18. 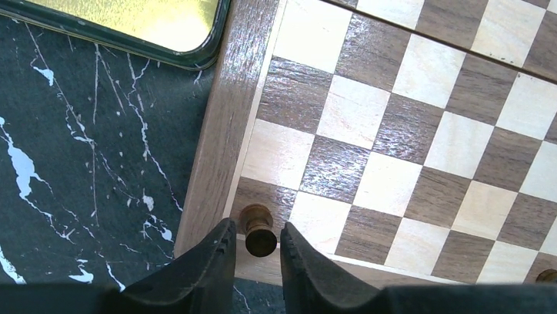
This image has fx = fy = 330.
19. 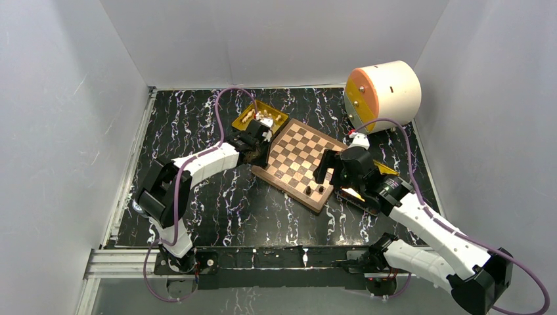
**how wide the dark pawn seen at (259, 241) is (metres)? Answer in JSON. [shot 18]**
{"estimate_m": 0.014}

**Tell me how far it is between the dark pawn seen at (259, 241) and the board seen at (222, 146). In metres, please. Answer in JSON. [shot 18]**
{"estimate_m": 0.050}

